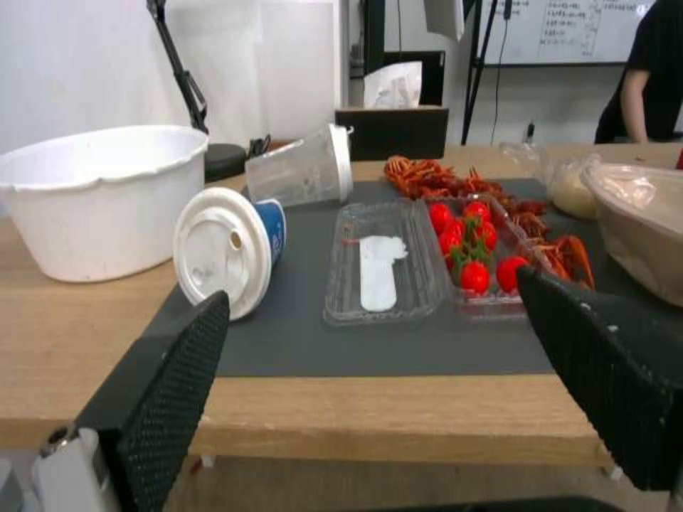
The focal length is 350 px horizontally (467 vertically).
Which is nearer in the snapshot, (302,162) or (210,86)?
(302,162)

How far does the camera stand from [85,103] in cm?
82.7

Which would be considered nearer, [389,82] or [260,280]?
[260,280]

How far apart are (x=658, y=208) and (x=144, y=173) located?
0.558 meters

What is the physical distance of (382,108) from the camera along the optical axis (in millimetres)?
696

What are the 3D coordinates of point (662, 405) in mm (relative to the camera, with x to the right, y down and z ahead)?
(62, 21, 67)

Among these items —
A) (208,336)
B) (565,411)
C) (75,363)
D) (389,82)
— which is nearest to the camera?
(208,336)

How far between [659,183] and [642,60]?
5.521 feet

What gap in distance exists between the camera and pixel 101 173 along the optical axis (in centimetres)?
50.1

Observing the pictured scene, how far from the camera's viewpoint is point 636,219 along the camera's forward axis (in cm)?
30.3

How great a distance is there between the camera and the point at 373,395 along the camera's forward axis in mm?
251

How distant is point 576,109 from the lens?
8.802 ft

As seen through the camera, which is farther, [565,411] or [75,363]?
[75,363]

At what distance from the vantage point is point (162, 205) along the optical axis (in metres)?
0.384

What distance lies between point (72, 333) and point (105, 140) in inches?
10.80

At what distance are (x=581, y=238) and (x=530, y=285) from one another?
0.399 meters

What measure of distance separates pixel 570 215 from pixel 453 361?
33.4 centimetres

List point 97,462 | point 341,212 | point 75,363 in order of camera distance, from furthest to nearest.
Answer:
point 341,212 > point 75,363 > point 97,462

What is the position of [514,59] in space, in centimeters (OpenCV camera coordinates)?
(121.4, -104.8, 240.4)

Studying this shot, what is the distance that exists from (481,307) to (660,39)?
1.949m

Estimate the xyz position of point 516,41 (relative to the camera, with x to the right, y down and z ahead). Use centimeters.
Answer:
(120.3, -112.2, 236.2)

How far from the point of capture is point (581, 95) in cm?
264.5

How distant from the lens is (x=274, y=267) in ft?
1.299
